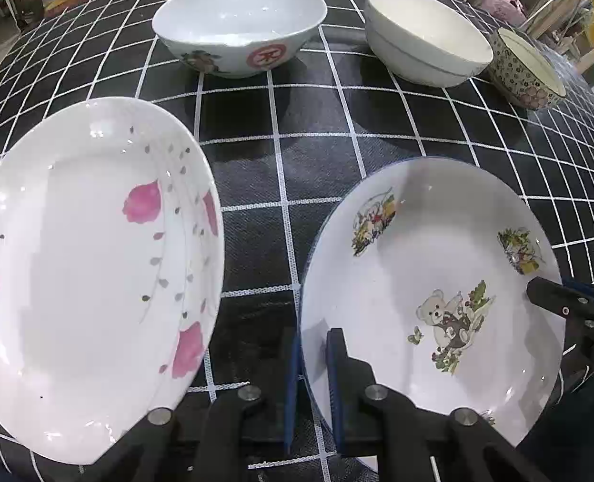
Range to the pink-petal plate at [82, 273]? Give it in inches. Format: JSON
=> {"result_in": 5.1}
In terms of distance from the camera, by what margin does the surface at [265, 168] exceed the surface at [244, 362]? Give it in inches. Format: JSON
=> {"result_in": 1.3}
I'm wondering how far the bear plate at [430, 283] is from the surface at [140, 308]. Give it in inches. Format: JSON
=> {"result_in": 6.3}
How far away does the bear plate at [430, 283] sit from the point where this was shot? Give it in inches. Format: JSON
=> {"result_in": 6.2}
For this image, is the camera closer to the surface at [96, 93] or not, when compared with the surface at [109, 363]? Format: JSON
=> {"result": false}
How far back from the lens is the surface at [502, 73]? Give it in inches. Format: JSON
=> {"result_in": 8.2}
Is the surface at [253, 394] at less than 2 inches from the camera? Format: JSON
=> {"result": false}
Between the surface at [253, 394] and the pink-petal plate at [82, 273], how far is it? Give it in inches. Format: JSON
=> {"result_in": 4.9}
